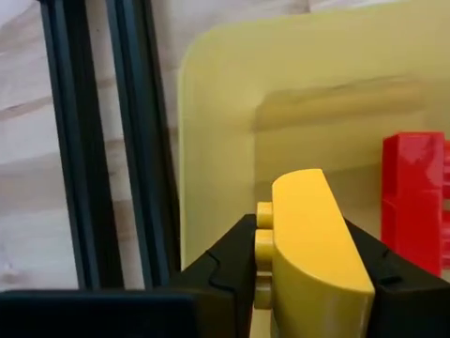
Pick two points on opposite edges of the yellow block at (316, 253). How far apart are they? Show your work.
Actual size ~ 2.5 cm
Endpoints: (256, 253), (359, 253)
Size in pixels = 359 - 256 = 103 px
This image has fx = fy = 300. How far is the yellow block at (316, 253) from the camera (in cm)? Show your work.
Distance from the camera = focal length * actual size / size in pixels = 300 * 2.5 / 103 = 7.3 cm
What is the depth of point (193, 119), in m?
0.195
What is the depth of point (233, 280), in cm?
6.2
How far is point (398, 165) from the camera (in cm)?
12.8
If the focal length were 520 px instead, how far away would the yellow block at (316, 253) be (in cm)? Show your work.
Distance from the camera = focal length * actual size / size in pixels = 520 * 2.5 / 103 = 12.6 cm
